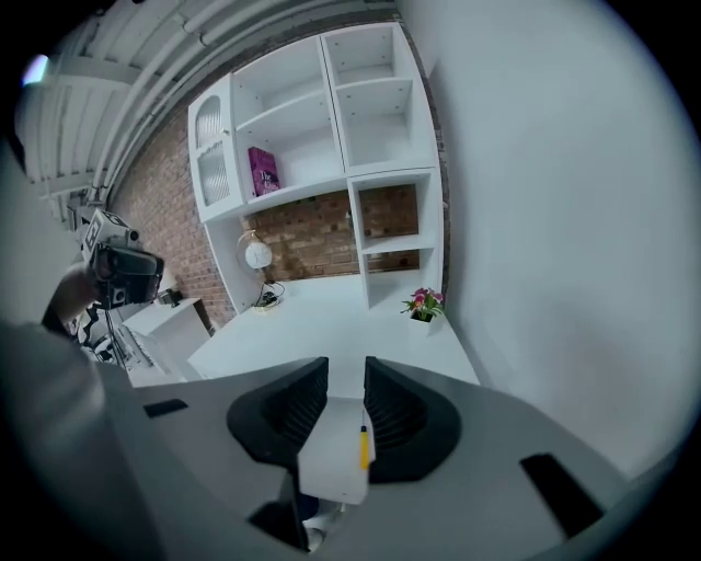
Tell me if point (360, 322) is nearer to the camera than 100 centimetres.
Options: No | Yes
Yes
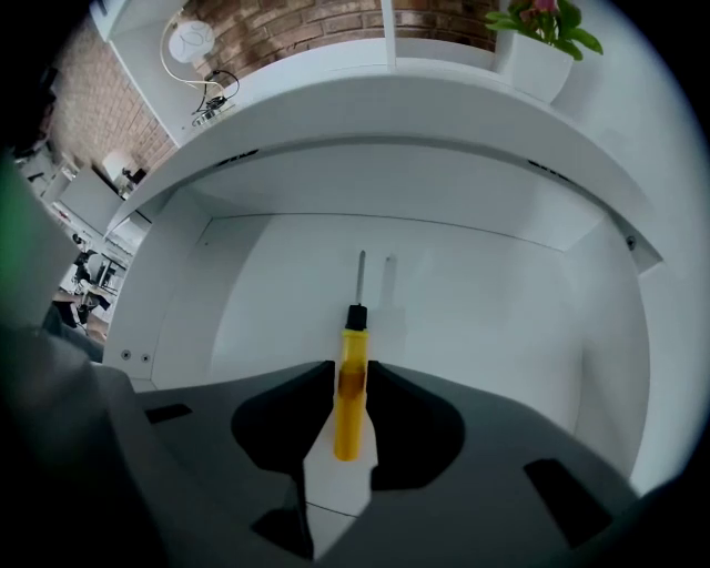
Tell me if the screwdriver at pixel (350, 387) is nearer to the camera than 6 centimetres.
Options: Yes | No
No
